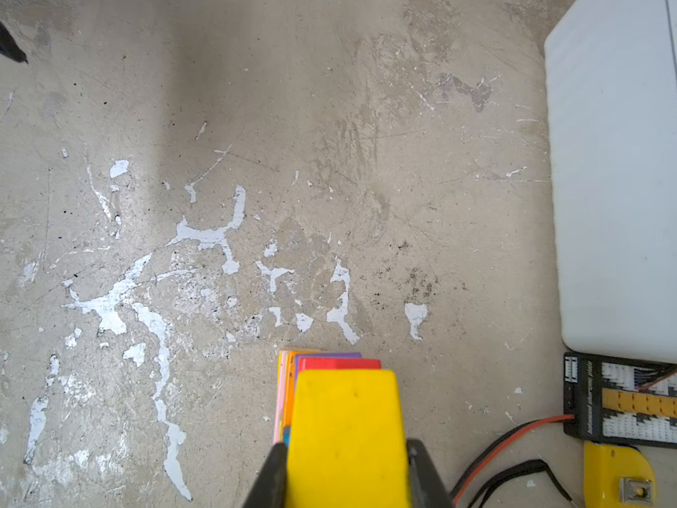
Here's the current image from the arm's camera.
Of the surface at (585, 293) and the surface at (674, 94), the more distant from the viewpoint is the surface at (585, 293).
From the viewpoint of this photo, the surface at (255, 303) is 0.278 m away.
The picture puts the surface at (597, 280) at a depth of 0.271 m.
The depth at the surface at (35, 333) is 0.250 m.
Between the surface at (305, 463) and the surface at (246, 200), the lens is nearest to the surface at (305, 463).
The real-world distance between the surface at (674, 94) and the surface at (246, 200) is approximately 0.312 m.
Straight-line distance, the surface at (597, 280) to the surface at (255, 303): 0.277 m.
